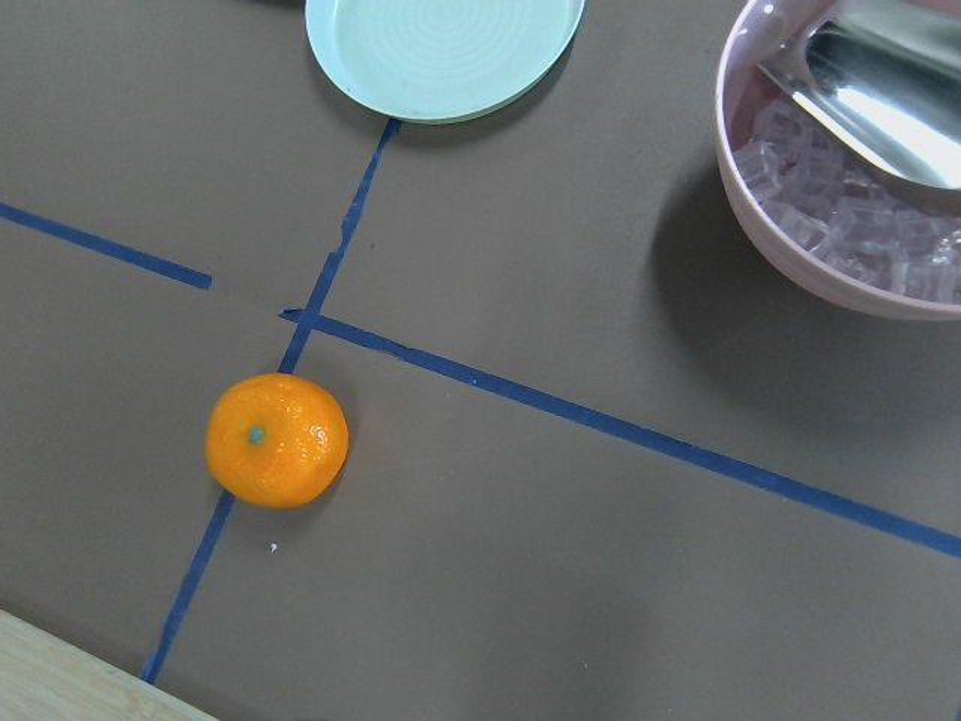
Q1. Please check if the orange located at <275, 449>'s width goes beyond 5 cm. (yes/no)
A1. Yes.

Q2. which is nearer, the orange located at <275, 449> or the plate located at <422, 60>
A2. Should be the orange.

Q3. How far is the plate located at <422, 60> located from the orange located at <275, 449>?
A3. Straight line: 269 mm.

